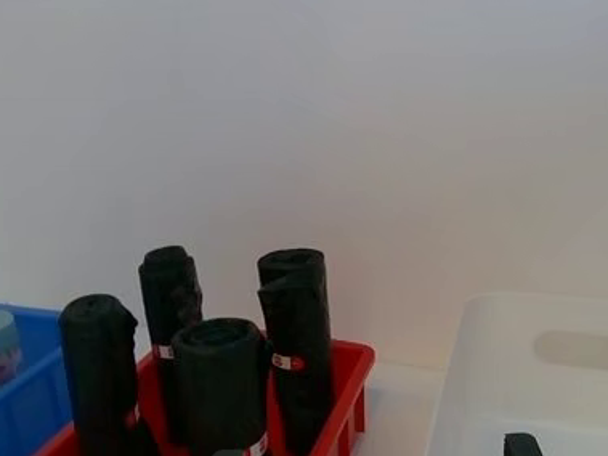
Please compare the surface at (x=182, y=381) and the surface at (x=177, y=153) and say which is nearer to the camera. the surface at (x=182, y=381)
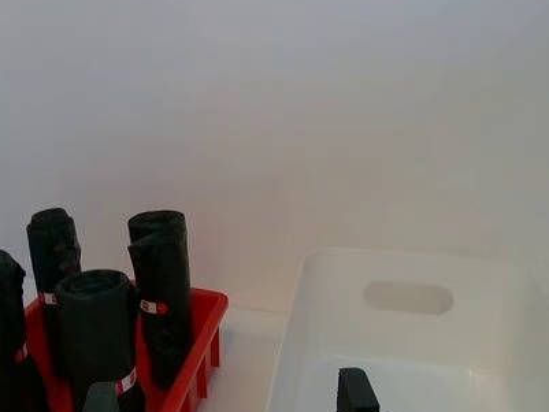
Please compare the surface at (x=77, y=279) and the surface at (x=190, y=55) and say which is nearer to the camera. the surface at (x=77, y=279)
